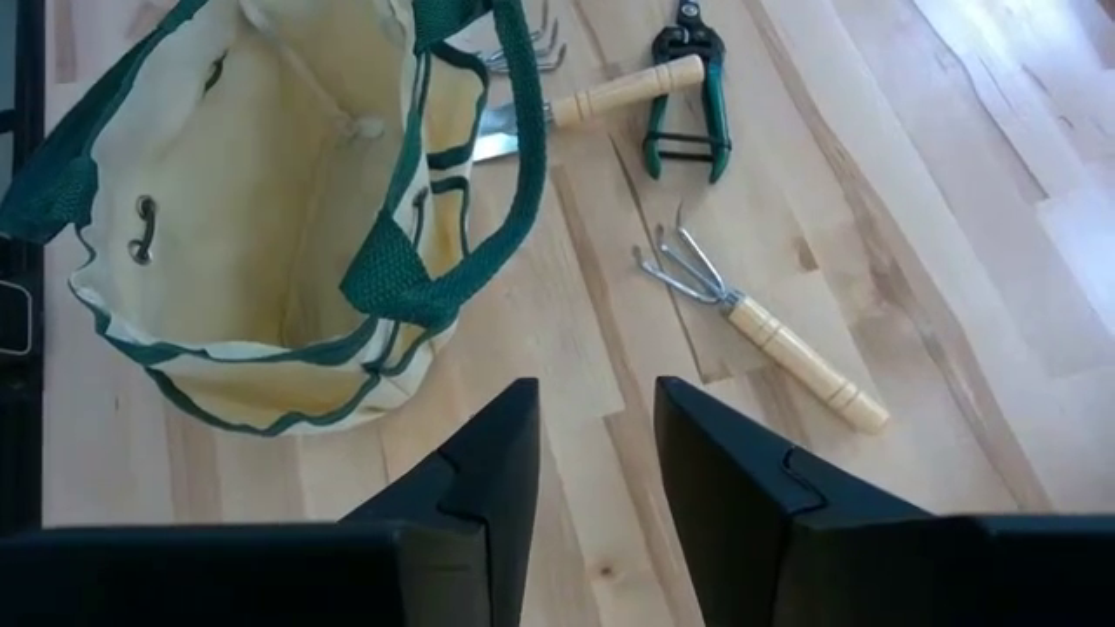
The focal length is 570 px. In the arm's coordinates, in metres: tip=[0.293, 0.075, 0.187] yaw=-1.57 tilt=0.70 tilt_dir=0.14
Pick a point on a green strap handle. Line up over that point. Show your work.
Green strap handle: pixel (389, 288)
Where the gripper would land: (618, 468)
Offset right in the image ≈ -0.065 m
Offset up in the image ≈ 0.042 m
Image right, in the arm's axes = (cos(yaw), sin(yaw)) = (cos(-1.57), sin(-1.57)) = (0.001, -1.000)
Image up, in the arm's axes = (-sin(yaw), cos(yaw)) = (1.000, 0.001)
Move = offset right × image right + offset up × image up = -0.065 × (0.001, -1.000) + 0.042 × (1.000, 0.001) = (0.042, 0.065) m
Goal = tip + move = (0.293, 0.075) + (0.042, 0.065) = (0.335, 0.140) m
Distance to move = √(0.042² + 0.065²) = 0.077 m
Lined up before moving (within 0.02 m)? 0.077 ≥ 0.02, so no
